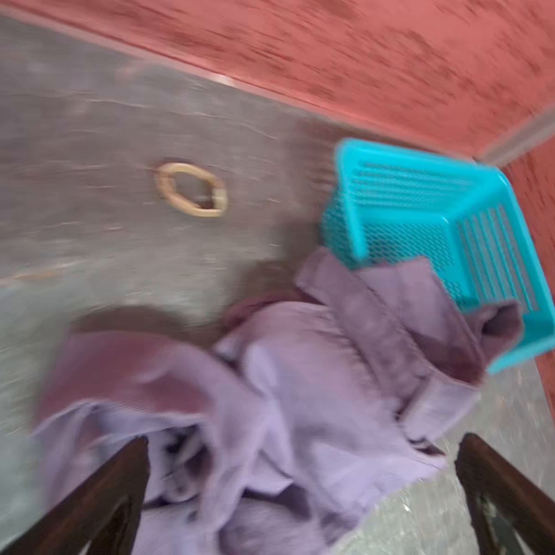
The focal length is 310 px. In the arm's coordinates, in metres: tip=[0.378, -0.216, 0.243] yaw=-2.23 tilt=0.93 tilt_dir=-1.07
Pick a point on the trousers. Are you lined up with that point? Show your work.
Trousers: at (296, 408)
Going straight down, the gripper lands at: (197, 426)
Error right in the picture: about 0.079 m
Error up in the picture: about 0.011 m
Picture right, in the arm's axes = (cos(yaw), sin(yaw)) = (cos(-2.23), sin(-2.23)) = (-0.612, -0.790)
Picture up, in the arm's axes = (-sin(yaw), cos(yaw)) = (0.790, -0.612)
Move = error right * picture right + error up * picture up = 0.079 * (-0.612, -0.790) + 0.011 * (0.790, -0.612) = (-0.040, -0.069) m
New position = tip + move = (0.378, -0.216) + (-0.040, -0.069) = (0.338, -0.285) m
Length of the move = sqrt((-0.040)^2 + (-0.069)^2) = 0.080 m
Lined up (within 0.02 m)? 0.080 >= 0.02, so no
